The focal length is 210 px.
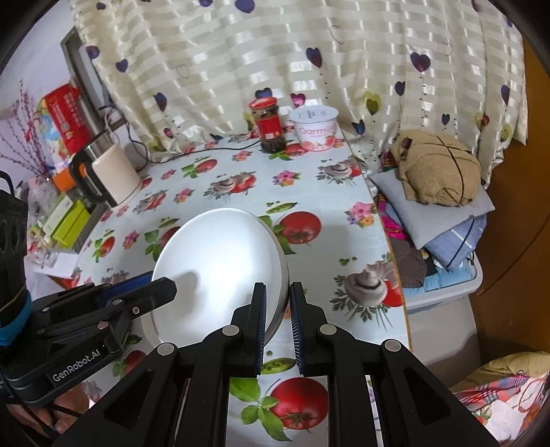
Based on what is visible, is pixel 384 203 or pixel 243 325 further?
pixel 384 203

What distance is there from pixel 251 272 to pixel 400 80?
587 mm

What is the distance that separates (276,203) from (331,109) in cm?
27.9

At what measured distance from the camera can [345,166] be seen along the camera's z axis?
0.41 meters

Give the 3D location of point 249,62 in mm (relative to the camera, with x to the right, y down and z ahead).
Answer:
(-63, -431, 402)

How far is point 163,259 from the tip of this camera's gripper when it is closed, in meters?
0.10

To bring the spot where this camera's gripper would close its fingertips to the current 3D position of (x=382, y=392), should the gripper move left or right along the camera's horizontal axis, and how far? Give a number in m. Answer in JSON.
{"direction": "right", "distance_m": 0.037}

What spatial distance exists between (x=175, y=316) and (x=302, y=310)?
10.7cm

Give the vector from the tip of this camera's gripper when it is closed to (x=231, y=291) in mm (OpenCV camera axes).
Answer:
(-36, 10, 37)

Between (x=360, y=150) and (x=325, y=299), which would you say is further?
(x=360, y=150)

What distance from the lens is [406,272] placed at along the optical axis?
50.9cm

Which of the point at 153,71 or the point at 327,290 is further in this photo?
the point at 153,71

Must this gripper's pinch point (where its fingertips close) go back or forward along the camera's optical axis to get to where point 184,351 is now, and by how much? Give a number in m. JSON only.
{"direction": "back", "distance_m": 0.061}

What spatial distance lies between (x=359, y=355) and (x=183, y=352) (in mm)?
66

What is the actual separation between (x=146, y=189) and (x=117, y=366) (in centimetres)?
50.5

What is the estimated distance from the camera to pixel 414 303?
0.49m

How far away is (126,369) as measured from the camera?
226 mm

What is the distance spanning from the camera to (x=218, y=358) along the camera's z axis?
6.2 centimetres

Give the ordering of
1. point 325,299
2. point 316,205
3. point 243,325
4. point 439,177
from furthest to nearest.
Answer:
1. point 439,177
2. point 316,205
3. point 325,299
4. point 243,325

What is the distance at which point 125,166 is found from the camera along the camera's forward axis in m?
0.50

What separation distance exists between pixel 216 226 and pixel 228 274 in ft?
0.13

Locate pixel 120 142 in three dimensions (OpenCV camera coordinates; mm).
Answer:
(-597, -354, 601)

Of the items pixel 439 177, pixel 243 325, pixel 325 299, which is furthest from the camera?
pixel 439 177

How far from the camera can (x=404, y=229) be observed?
53.5 centimetres

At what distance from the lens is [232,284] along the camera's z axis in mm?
167

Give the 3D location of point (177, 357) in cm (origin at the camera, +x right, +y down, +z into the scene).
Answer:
(-3.6, 4.6, 6.3)

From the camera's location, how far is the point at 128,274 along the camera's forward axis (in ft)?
1.15
